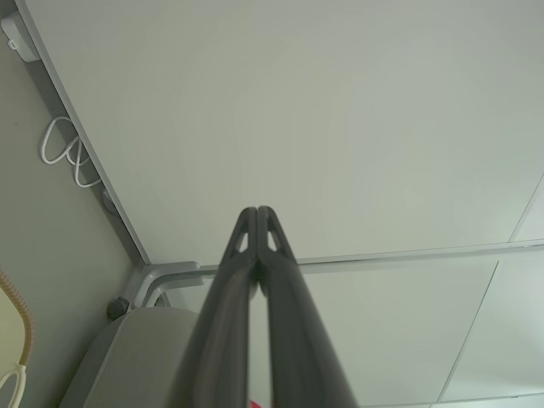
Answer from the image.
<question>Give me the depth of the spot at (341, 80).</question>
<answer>60.4cm</answer>
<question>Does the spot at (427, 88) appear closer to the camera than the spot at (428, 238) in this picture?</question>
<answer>yes</answer>
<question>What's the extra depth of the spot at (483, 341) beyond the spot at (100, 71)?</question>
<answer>59.5cm</answer>
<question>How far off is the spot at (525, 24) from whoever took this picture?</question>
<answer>53.8cm</answer>
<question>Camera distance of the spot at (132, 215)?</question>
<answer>81.6cm</answer>
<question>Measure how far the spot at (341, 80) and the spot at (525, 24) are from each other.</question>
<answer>38.6cm</answer>
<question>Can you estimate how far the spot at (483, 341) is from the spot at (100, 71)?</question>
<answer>165.5cm</answer>
